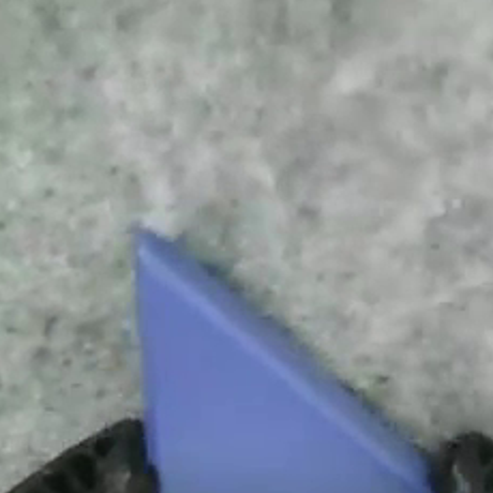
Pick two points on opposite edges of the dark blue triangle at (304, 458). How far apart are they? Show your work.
Real size ≈ 3.0 cm
Endpoints: (155, 470), (416, 450)
Size in the image = sqrt((416 - 155)^2 + (470 - 450)^2) = 262 px
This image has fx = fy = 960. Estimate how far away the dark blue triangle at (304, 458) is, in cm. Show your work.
Distance from the camera = focal length * real size / size in the image = 960 * 3.0 / 262 = 11.0 cm
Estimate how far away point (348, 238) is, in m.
0.10
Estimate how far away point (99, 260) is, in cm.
10.6
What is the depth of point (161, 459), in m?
0.11
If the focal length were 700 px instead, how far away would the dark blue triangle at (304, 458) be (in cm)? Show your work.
Distance from the camera = focal length * real size / size in the image = 700 * 3.0 / 262 = 8.0 cm
